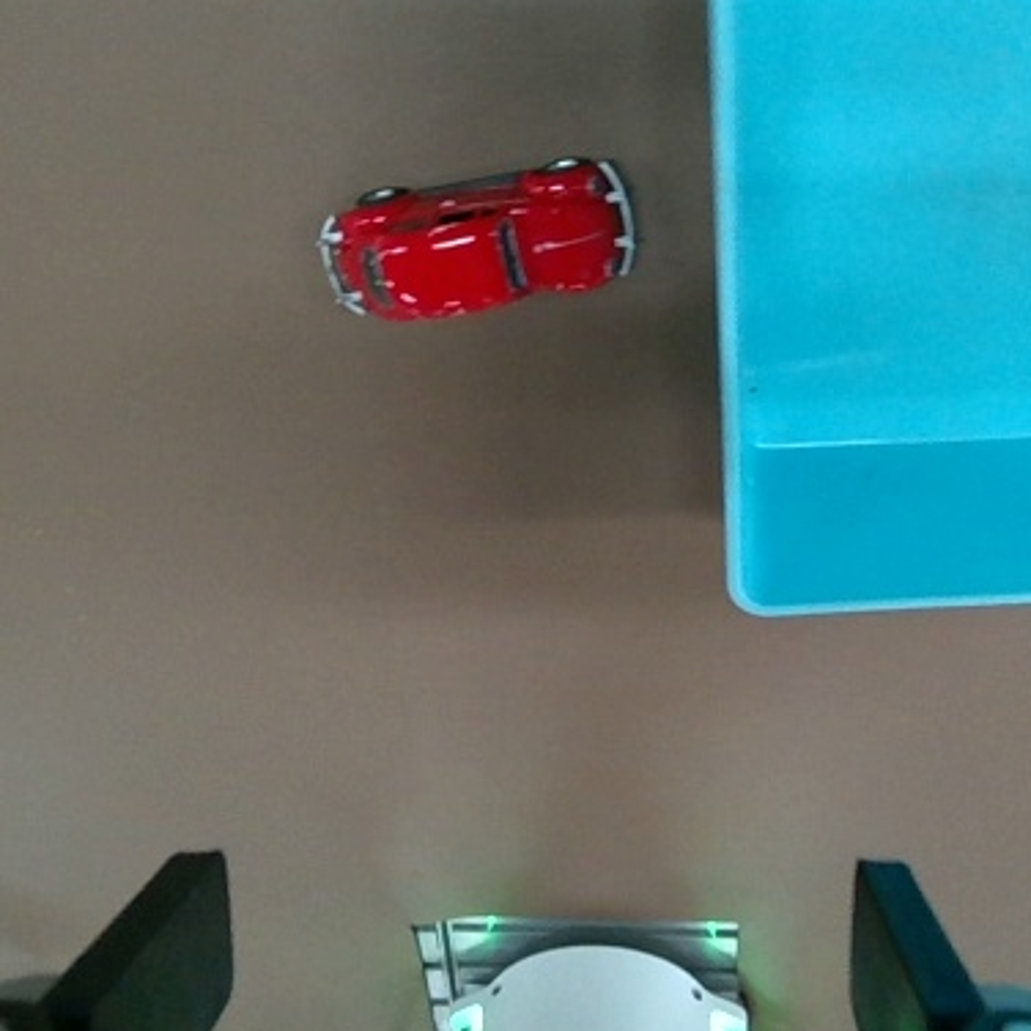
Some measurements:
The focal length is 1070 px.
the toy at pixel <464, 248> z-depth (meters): 0.378
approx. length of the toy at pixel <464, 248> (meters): 0.116
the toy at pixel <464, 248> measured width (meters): 0.048
